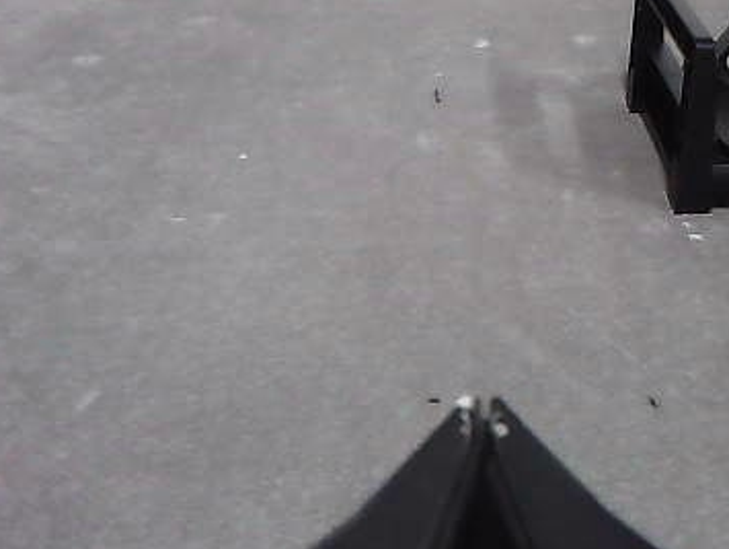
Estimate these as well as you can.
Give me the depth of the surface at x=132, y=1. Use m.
0.674m
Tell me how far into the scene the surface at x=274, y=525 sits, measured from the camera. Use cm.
27.4cm
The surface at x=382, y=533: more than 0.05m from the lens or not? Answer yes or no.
Yes
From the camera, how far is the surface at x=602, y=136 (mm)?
459mm
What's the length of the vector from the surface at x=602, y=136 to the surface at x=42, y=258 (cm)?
26.4cm
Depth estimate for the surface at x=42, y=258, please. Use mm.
401mm
